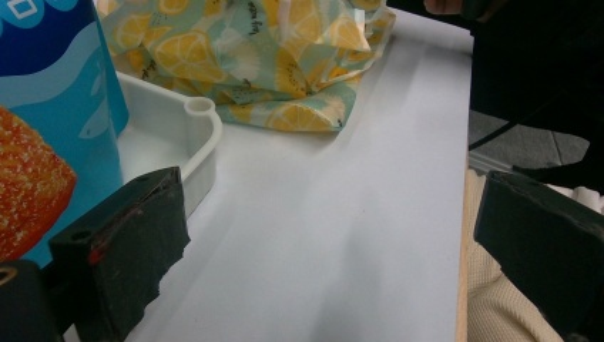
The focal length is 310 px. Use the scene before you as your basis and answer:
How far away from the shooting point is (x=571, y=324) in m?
0.065

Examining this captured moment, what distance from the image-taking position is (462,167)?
22.5cm

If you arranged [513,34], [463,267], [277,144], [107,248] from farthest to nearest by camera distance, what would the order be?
[513,34]
[277,144]
[463,267]
[107,248]

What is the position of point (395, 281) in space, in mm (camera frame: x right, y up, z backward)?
(48, -56, -158)

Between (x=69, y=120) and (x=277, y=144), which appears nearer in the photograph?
(x=69, y=120)

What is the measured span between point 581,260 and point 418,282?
0.104m

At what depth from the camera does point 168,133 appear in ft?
0.626

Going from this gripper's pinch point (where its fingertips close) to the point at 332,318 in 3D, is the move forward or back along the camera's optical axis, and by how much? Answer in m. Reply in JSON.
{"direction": "forward", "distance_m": 0.027}

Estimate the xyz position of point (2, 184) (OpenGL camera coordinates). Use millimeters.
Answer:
(-95, -4, -97)

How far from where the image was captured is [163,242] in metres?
0.080

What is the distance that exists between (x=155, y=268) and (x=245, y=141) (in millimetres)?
141

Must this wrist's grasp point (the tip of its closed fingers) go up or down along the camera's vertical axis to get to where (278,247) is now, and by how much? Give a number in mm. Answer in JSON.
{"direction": "down", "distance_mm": 32}

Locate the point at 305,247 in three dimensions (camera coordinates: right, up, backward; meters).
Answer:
(0.002, -0.040, -0.164)

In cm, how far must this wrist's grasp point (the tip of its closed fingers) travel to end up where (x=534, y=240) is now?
6.2

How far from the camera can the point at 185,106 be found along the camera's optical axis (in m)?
0.169

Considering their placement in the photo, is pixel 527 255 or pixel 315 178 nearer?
pixel 527 255

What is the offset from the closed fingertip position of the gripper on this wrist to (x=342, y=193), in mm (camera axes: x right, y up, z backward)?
(16, -6, -80)

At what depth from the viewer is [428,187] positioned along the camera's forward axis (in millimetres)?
207

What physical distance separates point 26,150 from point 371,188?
0.167 meters

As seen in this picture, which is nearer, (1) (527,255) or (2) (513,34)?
(1) (527,255)

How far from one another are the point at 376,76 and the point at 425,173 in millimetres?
126

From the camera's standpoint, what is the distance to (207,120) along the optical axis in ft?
0.545

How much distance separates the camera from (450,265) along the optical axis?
0.168 metres

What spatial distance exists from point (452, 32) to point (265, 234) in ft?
1.292

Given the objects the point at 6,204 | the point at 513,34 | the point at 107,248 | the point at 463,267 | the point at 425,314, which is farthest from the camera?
the point at 513,34

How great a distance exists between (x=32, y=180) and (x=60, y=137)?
0.057 feet

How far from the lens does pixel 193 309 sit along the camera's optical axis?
0.441ft
